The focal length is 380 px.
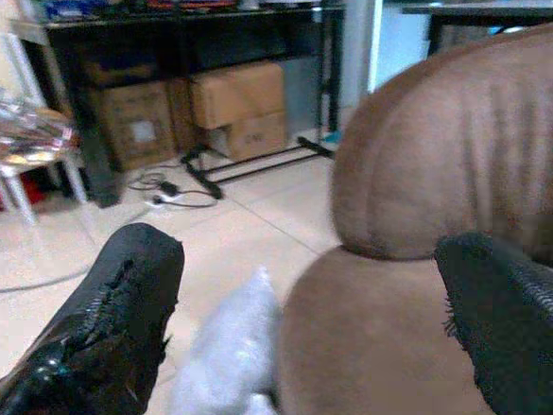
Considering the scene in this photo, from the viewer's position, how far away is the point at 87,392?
58mm

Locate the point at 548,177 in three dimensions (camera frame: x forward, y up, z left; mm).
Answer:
(553, 44, -398)

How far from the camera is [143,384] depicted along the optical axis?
7.1cm

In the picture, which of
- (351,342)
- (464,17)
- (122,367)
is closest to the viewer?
(122,367)

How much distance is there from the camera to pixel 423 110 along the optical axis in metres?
0.550

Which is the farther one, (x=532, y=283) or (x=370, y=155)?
(x=370, y=155)

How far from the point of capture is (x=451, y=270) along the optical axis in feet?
0.317

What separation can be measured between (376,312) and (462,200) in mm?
232

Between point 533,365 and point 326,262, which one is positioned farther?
point 326,262

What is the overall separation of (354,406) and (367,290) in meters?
0.175

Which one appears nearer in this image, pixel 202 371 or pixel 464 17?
pixel 202 371

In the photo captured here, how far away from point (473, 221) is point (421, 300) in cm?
17.8

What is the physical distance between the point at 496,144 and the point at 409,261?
21.6 centimetres

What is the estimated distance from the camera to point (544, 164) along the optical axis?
55.3cm

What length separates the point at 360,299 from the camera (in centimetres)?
51.8

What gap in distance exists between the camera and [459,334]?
0.095 m

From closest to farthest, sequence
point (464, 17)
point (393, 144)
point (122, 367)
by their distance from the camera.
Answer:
point (122, 367) → point (393, 144) → point (464, 17)

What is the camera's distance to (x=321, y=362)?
0.442 meters

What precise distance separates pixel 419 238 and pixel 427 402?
269mm

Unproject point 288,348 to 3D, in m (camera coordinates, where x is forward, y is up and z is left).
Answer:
(0.485, -0.179, -0.016)

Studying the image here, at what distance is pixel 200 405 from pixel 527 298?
1.598 feet

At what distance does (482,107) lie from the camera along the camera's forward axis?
21.85 inches

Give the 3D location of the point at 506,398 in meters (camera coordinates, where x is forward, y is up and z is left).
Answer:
(0.074, -0.038, -0.045)
